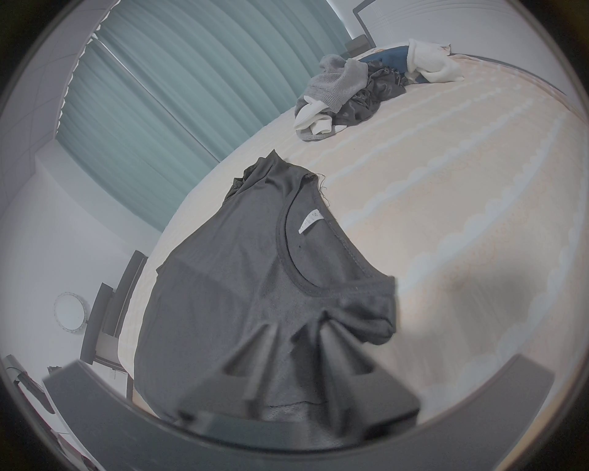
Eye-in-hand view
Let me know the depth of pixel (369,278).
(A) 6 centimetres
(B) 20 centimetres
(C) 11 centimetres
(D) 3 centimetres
(C) 11 centimetres
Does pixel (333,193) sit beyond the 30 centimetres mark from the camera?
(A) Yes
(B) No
(B) No
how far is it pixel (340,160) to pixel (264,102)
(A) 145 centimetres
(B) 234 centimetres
(A) 145 centimetres
